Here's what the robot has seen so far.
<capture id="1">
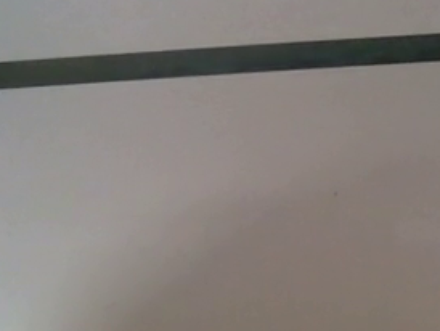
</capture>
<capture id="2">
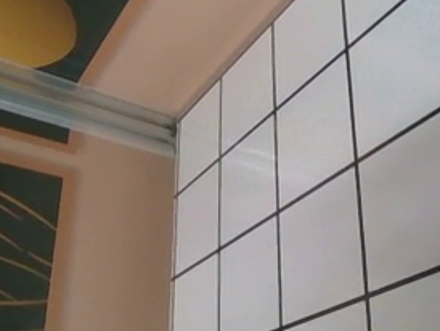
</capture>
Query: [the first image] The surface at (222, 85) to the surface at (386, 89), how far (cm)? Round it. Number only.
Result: 2
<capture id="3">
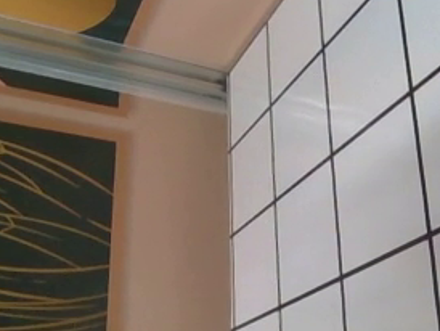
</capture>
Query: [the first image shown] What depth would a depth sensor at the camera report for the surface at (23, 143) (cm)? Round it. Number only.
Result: 10
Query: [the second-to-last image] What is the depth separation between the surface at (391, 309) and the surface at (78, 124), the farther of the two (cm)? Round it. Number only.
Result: 41
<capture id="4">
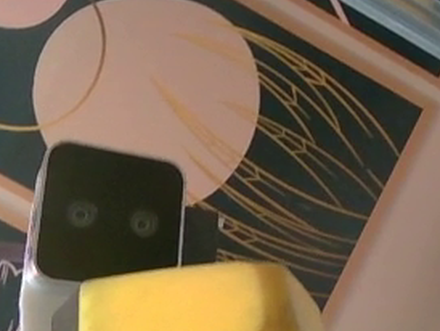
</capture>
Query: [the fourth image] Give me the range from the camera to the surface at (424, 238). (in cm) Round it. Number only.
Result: 72
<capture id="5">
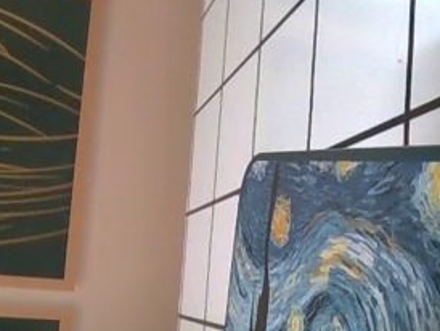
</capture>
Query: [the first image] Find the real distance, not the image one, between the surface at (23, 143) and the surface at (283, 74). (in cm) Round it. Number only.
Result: 4
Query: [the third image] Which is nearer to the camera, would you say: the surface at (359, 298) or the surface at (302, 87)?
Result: surface at (359, 298)
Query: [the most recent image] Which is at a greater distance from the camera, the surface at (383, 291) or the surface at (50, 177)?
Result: surface at (50, 177)
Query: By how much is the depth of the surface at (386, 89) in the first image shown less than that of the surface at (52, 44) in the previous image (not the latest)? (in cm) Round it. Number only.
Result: 65
